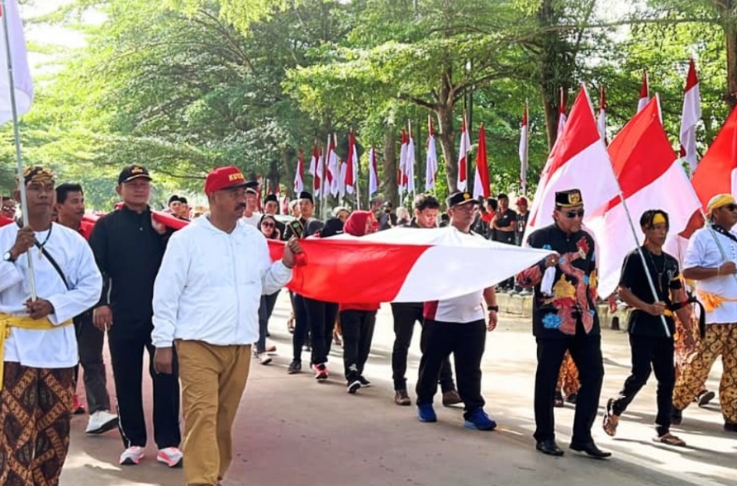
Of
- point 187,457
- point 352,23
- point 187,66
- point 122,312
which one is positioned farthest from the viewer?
point 187,66

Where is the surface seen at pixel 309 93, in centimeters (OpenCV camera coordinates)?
(-123, -313, 2019)

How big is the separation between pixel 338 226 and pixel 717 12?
6.44 meters

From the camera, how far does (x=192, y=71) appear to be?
36074 mm

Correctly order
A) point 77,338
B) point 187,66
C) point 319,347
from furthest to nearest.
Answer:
point 187,66 → point 319,347 → point 77,338

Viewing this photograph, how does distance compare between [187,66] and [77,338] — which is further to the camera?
[187,66]

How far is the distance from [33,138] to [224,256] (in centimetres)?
4011

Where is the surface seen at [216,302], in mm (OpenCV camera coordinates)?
(-836, 328, 5301)

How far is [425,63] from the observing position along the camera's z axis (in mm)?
17755

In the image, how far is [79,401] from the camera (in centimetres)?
872

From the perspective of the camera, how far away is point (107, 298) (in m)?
6.47

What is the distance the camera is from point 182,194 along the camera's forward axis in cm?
5722

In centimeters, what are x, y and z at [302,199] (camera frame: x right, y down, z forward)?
(-78, -52, 1153)

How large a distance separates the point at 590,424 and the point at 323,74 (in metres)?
13.7

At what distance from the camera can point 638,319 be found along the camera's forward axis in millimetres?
7142

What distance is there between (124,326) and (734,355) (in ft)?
15.3

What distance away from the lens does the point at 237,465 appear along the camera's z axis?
6.51 meters

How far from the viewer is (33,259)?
5.12 meters

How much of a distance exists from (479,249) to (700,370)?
7.44 feet

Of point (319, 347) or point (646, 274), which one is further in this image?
point (319, 347)

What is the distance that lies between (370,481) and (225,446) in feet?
3.42

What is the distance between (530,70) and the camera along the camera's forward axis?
777 inches
